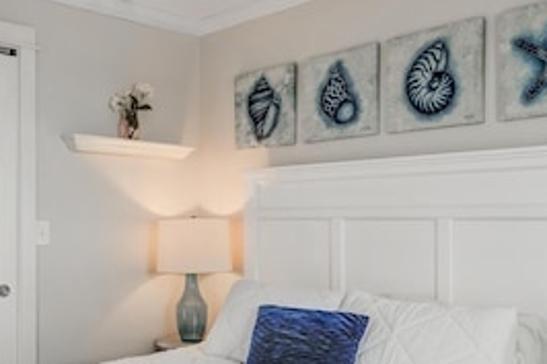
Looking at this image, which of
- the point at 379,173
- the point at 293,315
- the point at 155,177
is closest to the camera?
the point at 293,315

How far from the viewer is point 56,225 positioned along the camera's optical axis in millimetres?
3178

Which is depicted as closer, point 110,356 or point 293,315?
point 293,315

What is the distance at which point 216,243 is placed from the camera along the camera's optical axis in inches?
135

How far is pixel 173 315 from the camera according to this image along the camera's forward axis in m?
3.69

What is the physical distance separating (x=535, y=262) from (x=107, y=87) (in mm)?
2157

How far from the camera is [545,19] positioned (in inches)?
104

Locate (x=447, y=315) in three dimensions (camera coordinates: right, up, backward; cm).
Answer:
(58, -46, -235)

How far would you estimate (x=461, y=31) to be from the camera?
2.85 metres

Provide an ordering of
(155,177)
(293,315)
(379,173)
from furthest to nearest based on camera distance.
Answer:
(155,177) > (379,173) > (293,315)

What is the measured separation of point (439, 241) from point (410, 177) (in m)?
0.29

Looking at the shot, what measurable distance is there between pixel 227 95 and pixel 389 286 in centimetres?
148

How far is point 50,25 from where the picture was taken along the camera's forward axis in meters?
3.24

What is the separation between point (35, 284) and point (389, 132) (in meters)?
1.76

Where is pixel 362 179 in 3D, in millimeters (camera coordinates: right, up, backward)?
(376, -1, -3030)

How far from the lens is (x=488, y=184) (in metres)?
2.66

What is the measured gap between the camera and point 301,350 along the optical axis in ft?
7.73

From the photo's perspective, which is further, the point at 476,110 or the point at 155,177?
the point at 155,177

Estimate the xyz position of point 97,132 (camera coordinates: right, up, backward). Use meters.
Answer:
(-0.90, 0.25, -3.39)

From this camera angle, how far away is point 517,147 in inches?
105

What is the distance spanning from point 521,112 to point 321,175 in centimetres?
88

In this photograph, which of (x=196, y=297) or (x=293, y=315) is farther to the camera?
(x=196, y=297)

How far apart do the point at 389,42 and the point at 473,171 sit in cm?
72
